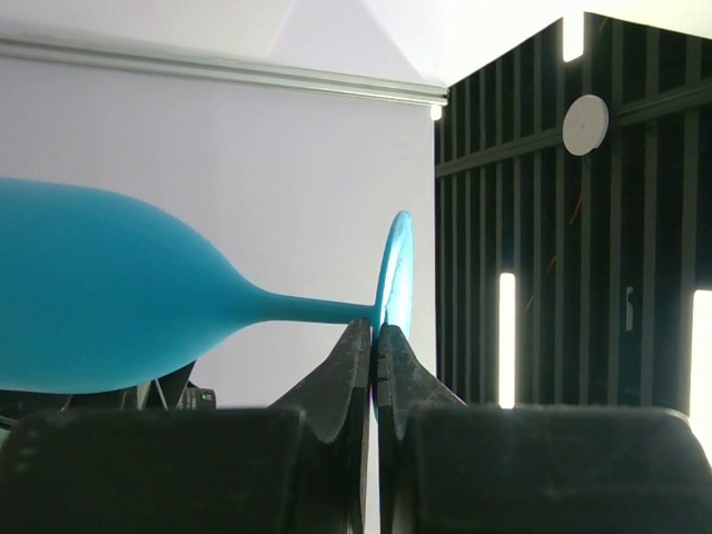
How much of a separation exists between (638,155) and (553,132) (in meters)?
0.43

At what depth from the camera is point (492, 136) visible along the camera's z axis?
2.59m

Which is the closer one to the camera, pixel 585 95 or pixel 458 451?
pixel 458 451

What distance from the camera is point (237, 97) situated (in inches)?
32.68

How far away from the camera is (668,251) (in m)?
1.72

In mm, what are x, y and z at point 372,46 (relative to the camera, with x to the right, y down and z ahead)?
(26, -342, 743)

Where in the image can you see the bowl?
(75, 302)

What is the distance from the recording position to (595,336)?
2.01m

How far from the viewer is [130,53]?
74.7 cm

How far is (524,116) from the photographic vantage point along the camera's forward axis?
2.34 meters

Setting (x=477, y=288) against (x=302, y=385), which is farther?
(x=477, y=288)

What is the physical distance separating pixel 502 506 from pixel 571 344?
233.1 centimetres

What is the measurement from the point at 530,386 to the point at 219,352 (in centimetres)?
198.0

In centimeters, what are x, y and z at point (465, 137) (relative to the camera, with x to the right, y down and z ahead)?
(65.1, -76.7, 281.8)

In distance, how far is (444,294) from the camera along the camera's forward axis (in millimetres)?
3040

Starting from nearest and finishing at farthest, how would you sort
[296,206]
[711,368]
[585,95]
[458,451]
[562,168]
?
1. [458,451]
2. [296,206]
3. [711,368]
4. [585,95]
5. [562,168]

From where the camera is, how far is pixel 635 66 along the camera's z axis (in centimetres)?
182.7

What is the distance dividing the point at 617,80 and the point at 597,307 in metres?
0.92
